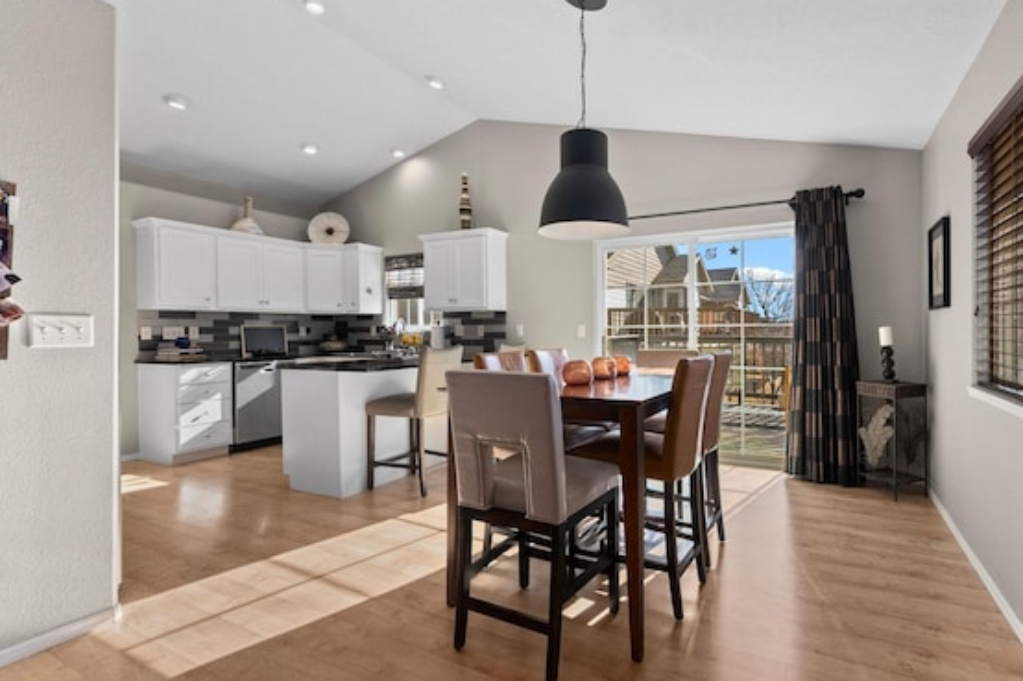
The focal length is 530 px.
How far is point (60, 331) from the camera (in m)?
1.95
